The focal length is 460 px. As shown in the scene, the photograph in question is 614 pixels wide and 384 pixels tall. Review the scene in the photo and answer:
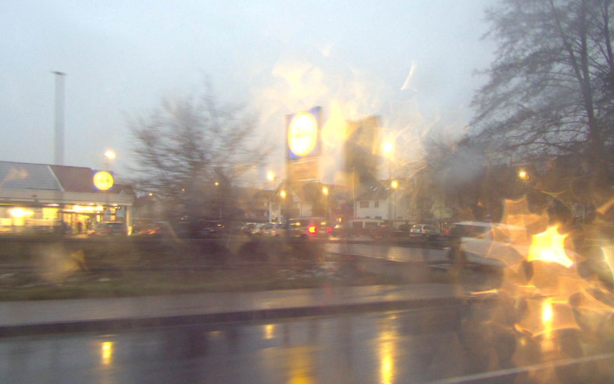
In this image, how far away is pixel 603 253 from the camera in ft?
64.4

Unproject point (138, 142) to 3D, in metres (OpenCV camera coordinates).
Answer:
(-5.77, -1.63, 15.40)

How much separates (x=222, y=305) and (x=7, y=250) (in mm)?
9547

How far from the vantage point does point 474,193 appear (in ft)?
88.3

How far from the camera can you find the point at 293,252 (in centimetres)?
1877

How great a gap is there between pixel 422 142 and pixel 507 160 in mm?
6025

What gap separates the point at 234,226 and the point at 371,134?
8.05 meters

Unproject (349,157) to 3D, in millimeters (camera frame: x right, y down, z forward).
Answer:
(1080, -836, 12122)

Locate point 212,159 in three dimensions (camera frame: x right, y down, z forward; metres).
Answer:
(-3.28, -1.09, 15.80)

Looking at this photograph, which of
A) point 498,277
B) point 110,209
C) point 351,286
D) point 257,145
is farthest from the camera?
point 110,209

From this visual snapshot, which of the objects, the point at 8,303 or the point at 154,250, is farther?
the point at 154,250

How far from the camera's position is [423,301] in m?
9.70

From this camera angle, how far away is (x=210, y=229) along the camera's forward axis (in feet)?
55.6

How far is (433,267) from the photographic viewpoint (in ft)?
51.0

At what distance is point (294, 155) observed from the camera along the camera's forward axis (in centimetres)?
2021

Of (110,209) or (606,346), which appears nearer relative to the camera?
(606,346)

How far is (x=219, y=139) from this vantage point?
16.7 metres

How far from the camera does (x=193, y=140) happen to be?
16.3 meters

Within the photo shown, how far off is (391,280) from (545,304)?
18.5ft

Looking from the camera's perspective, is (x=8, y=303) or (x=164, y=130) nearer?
(x=8, y=303)

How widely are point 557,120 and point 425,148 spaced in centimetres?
772

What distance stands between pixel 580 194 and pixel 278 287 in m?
17.0

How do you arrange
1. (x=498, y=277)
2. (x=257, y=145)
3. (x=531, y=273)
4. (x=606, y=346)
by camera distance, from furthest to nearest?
(x=606, y=346) > (x=257, y=145) > (x=531, y=273) > (x=498, y=277)
